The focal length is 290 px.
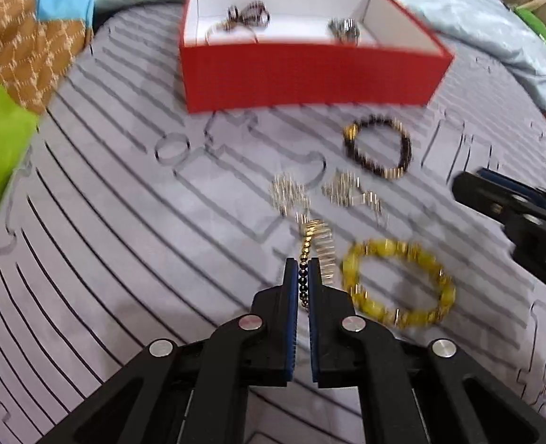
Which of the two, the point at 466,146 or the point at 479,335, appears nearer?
the point at 479,335

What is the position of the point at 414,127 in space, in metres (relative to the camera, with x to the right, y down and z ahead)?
(0.127, -0.083, 0.229)

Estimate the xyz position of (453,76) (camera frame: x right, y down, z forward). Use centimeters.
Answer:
(22.6, -18.1, 28.2)

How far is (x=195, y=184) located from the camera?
0.610 feet

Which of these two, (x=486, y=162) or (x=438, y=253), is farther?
(x=486, y=162)

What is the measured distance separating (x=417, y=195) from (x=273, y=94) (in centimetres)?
13.6

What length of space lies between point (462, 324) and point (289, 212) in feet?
0.468

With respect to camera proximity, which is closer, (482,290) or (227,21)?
(482,290)

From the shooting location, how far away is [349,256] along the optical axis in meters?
0.172

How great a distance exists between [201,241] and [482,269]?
0.661 ft

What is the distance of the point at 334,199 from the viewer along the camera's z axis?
19.2cm

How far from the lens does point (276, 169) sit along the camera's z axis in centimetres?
19.7

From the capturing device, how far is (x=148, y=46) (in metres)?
0.250

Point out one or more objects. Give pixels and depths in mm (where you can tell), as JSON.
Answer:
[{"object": "red box", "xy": [311, 72], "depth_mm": 193}, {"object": "dark bead bracelet", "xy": [377, 152]}, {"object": "yellow bead bracelet", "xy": [396, 284]}, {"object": "ring", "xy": [345, 30]}, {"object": "thin gold bead bracelet", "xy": [316, 242]}]

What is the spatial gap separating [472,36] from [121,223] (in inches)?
21.94

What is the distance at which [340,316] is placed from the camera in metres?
0.085

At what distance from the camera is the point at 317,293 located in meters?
0.096

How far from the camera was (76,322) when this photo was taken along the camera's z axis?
13.9 centimetres
